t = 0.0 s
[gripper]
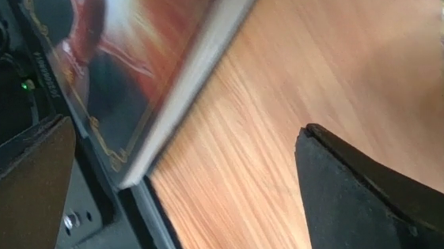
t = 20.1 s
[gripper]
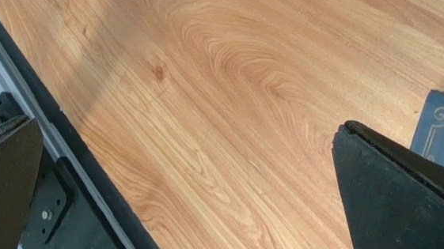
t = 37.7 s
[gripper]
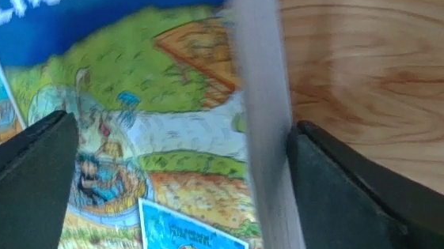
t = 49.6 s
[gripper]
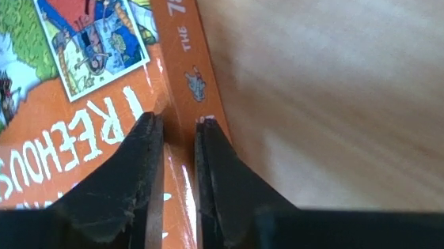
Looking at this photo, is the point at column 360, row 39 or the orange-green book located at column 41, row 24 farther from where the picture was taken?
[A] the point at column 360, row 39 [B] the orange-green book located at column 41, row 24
B
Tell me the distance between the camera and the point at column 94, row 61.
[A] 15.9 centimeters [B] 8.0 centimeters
A
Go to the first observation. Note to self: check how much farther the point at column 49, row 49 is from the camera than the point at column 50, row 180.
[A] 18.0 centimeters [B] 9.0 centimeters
A
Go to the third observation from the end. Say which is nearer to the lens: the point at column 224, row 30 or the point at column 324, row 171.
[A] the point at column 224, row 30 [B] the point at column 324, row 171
B
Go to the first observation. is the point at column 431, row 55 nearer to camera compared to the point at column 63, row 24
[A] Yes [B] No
A
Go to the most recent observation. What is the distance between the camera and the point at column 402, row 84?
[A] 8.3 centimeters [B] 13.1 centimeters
B
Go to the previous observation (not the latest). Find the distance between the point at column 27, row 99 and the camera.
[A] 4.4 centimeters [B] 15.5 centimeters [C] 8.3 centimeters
B
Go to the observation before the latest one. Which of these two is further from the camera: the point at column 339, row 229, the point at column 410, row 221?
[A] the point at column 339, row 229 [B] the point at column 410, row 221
A
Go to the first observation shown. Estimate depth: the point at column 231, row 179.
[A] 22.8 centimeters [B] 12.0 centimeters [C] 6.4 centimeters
A
